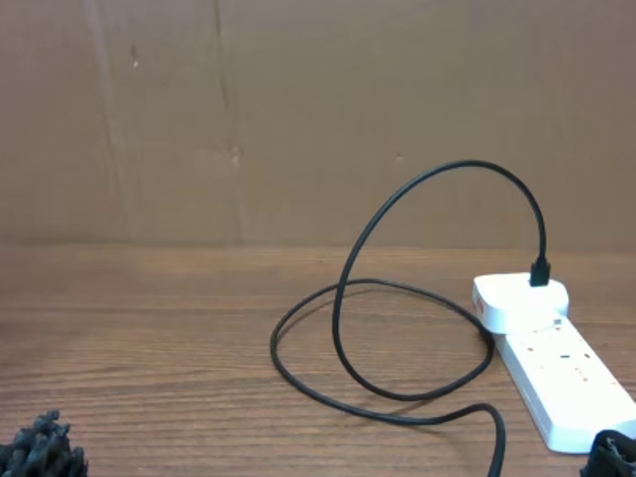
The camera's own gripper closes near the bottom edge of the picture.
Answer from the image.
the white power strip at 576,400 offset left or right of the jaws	158 millimeters to the right
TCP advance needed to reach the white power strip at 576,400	204 millimeters
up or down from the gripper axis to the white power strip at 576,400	down
